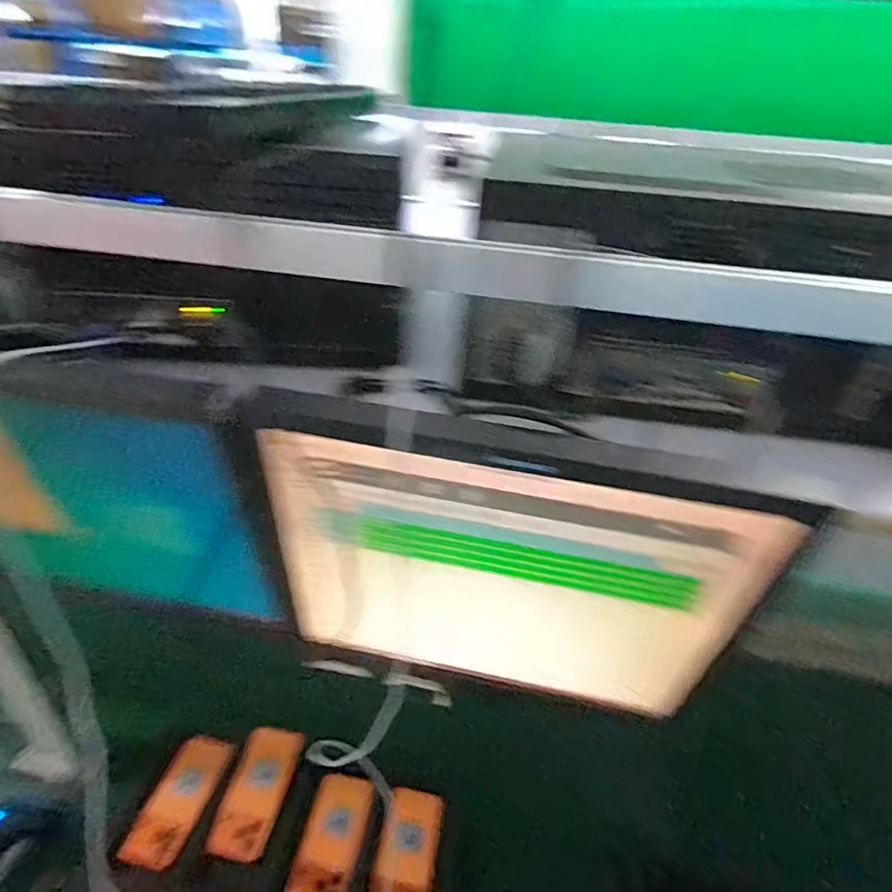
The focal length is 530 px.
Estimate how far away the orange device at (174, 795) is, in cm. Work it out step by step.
Edges: (212, 738), (140, 867)
True size ≈ 22.0 cm
Size in the image = √((212 − 140)² + (867 − 738)²) = 148 px
Depth = focal length × true size / size in the image = 530 × 22.0 / 148 = 78.8 cm
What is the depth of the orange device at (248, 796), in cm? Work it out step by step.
Edges: (280, 729), (229, 861)
True size ≈ 21.2 cm
Size in the image = √((280 − 229)² + (861 − 729)²) = 142 px
Depth = focal length × true size / size in the image = 530 × 21.2 / 142 = 79.1 cm
